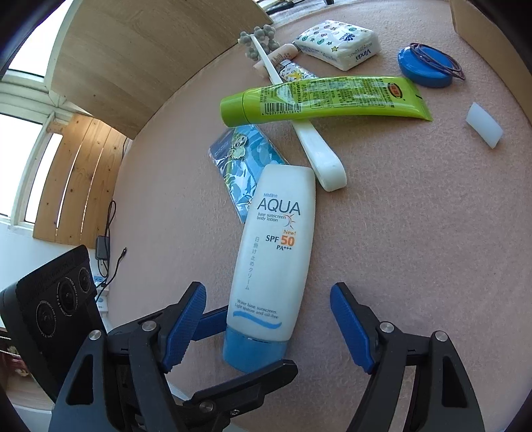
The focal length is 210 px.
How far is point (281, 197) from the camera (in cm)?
12.7
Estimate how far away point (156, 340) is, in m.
0.066
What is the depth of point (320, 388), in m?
0.108
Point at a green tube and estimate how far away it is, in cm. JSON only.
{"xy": [338, 95], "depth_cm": 11.2}
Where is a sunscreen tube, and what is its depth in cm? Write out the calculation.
Location: (276, 243)
Edge pixels: (236, 262), (306, 276)
Size in the image = √((306 − 236)² + (276 − 262)²) = 71 px
True size ≈ 4.4 cm
Distance from the camera = focal length × true size ÷ size in the image = 210 × 4.4 ÷ 71 = 13.0 cm
